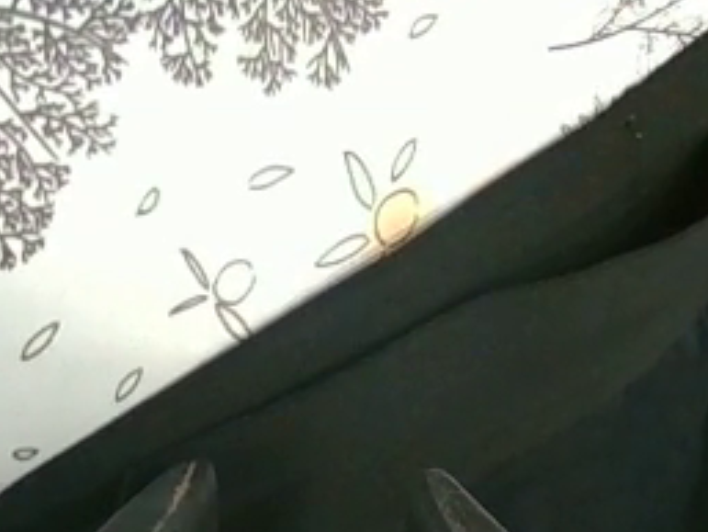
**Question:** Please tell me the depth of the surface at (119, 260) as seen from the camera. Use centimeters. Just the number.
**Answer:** 13.2

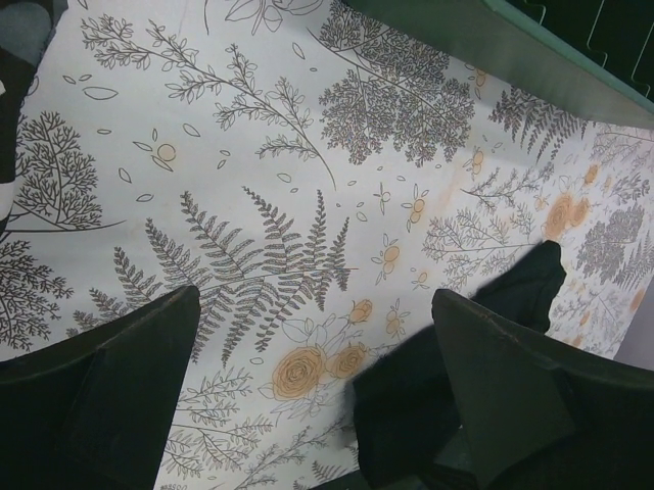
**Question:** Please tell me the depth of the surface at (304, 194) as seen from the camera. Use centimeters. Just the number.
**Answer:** 21.3

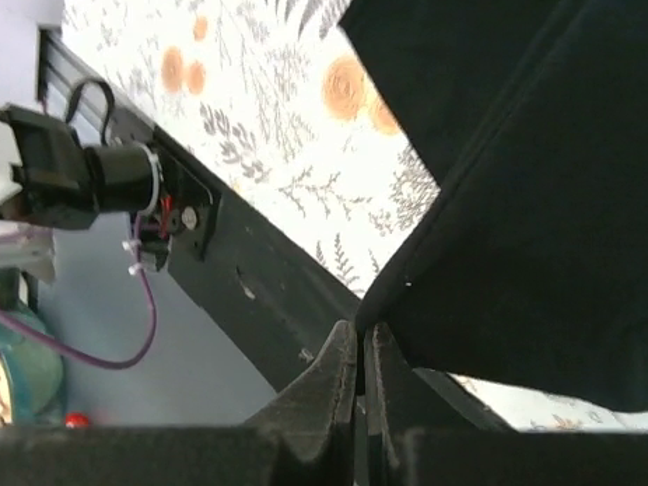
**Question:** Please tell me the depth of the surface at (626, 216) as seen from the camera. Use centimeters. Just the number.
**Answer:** 20.3

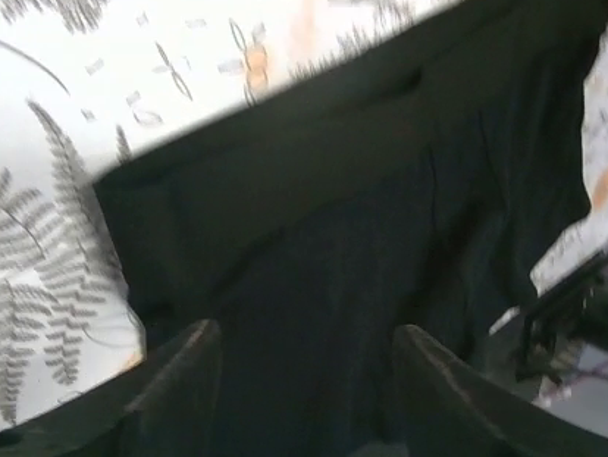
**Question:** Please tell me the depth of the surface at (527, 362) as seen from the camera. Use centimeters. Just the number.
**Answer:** 47.9

